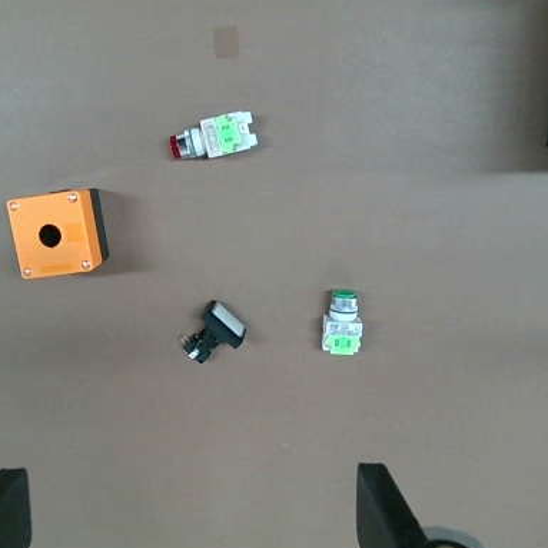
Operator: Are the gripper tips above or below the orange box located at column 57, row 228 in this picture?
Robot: Below
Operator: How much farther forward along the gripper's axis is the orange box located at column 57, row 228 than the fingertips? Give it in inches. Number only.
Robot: 14.4
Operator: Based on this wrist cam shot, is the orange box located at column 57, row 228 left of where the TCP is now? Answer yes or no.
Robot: Yes
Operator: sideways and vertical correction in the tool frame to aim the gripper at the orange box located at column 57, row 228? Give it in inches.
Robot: left: 6.1, up: 2.6
